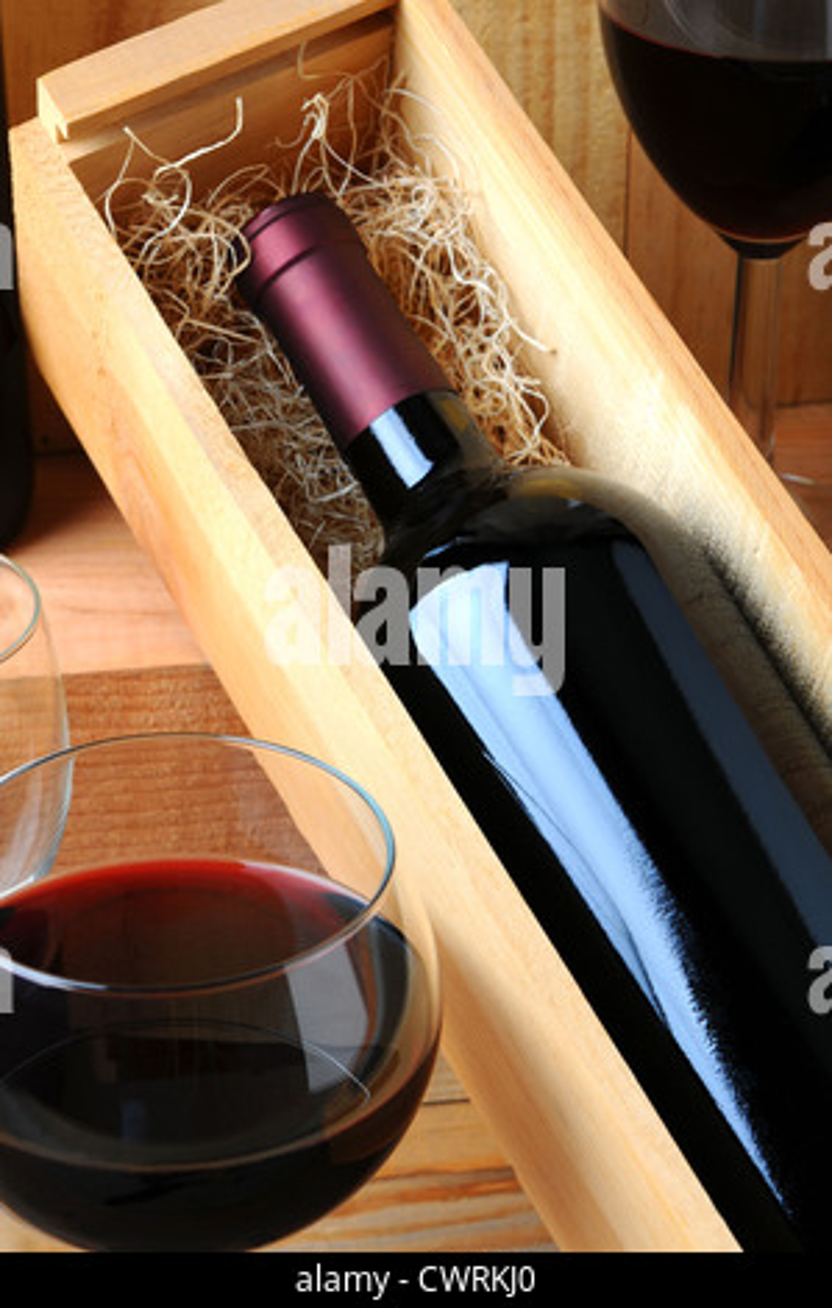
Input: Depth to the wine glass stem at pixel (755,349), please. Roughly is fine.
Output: 34 in
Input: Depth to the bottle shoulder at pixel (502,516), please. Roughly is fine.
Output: 28 in
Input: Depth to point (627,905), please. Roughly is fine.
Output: 26 in
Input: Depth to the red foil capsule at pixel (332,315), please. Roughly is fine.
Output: 29 in
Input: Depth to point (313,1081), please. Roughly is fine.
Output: 24 in
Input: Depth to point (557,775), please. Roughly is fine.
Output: 27 in
